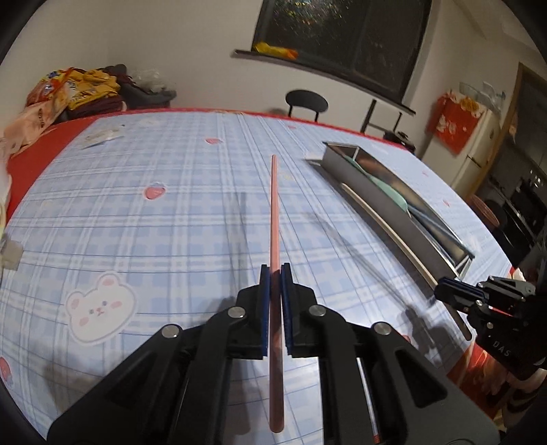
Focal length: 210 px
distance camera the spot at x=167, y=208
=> ~194 millimetres
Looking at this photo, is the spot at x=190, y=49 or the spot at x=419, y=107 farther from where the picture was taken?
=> the spot at x=419, y=107
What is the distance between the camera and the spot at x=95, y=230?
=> ~150 millimetres
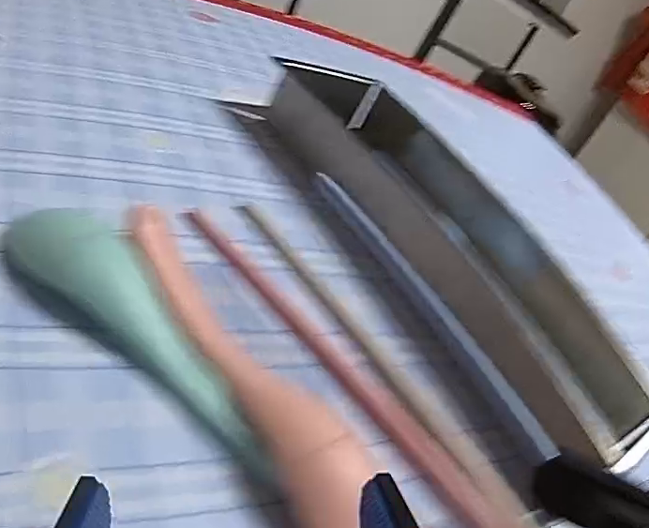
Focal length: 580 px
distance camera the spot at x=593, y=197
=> ~691 millimetres
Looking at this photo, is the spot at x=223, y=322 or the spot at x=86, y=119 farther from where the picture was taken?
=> the spot at x=86, y=119
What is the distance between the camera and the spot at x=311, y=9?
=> ~1396 millimetres
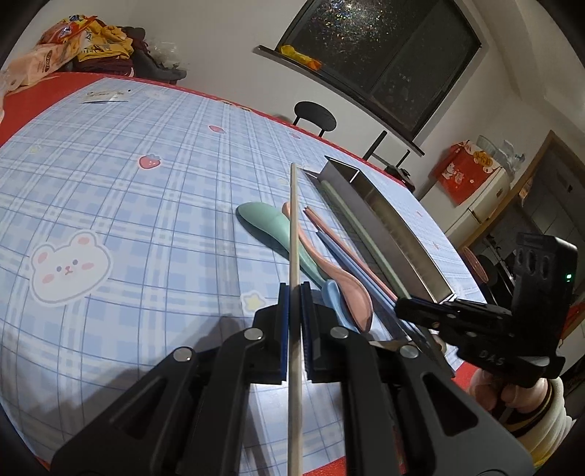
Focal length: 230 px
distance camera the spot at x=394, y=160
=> ~1677 millimetres
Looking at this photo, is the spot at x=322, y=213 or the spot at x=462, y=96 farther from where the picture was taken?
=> the spot at x=462, y=96
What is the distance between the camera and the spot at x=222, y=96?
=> ~1021 millimetres
